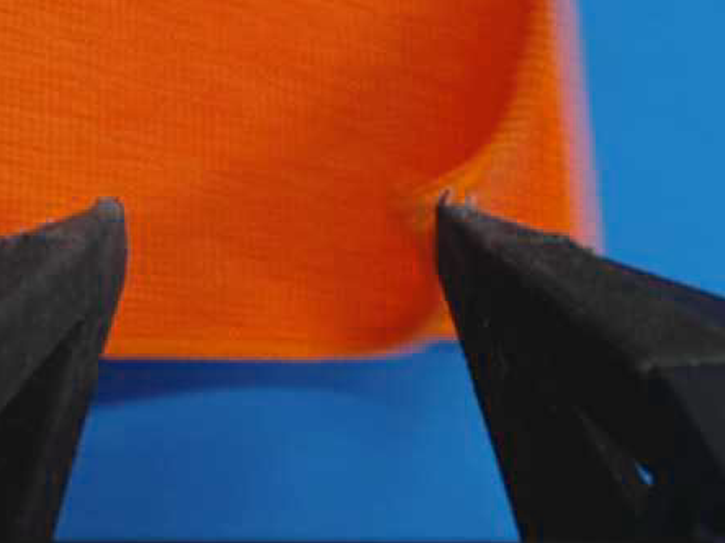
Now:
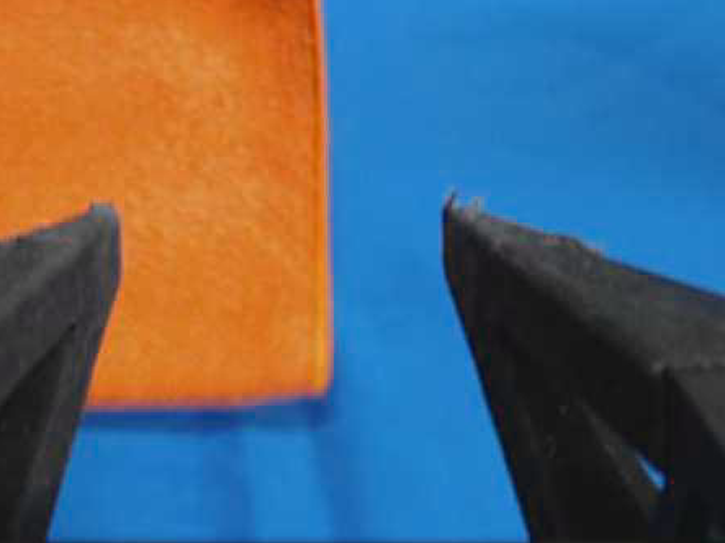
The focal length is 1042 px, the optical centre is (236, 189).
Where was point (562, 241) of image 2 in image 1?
on the gripper
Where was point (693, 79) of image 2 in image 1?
out of view
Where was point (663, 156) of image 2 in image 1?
out of view
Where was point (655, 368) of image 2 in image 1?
on the gripper
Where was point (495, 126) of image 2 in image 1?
out of view
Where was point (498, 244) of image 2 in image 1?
on the gripper
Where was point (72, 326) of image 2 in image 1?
on the gripper
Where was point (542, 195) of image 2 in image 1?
out of view
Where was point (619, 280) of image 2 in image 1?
on the gripper
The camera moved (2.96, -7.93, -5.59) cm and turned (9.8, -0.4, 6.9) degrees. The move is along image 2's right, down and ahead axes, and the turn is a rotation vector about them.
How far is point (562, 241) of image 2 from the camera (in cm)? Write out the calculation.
Same point in image 1: it moves with the camera, so can't triangulate
Depth ≈ 13.7 cm
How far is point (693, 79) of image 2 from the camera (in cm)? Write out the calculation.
Same point in image 1: out of view, so can't triangulate
Depth ≈ 32.4 cm
